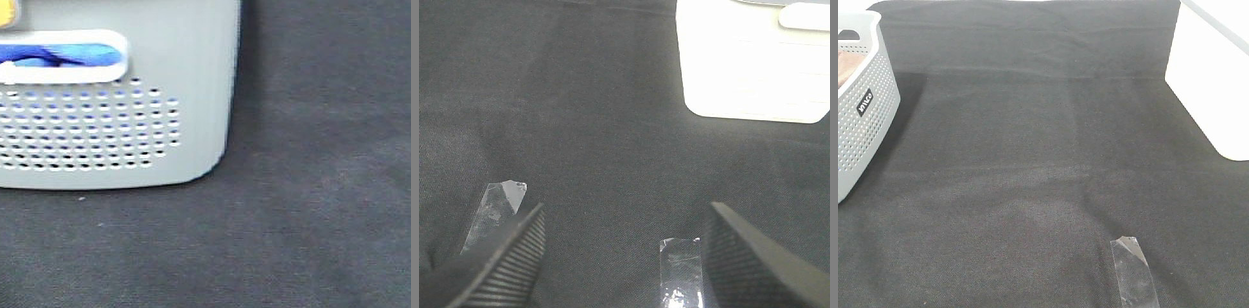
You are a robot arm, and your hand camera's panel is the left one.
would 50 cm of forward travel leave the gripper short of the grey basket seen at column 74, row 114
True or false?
false
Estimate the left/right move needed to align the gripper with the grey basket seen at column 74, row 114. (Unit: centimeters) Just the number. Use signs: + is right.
-8.1
